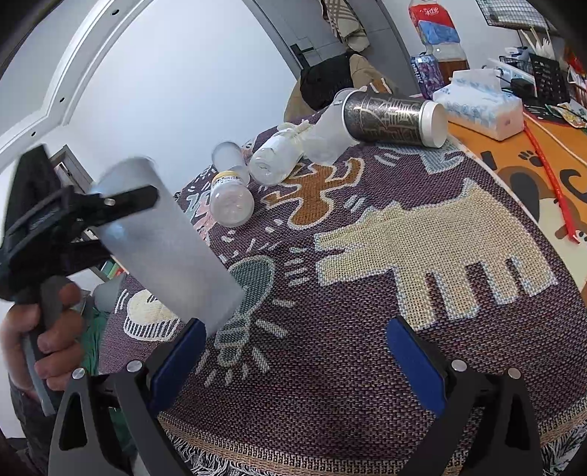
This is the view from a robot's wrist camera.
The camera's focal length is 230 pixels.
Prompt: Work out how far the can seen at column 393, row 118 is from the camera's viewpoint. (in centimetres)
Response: Estimated at 24.0 centimetres.

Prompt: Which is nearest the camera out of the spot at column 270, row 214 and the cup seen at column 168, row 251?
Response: The cup seen at column 168, row 251, it seems.

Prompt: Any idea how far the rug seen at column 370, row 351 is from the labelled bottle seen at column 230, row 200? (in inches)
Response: Estimated: 9.7 inches.

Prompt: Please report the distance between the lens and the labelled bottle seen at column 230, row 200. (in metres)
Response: About 0.295 metres.

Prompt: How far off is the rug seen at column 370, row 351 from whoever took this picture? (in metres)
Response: That's 0.126 metres.

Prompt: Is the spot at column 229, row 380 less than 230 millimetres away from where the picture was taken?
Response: Yes

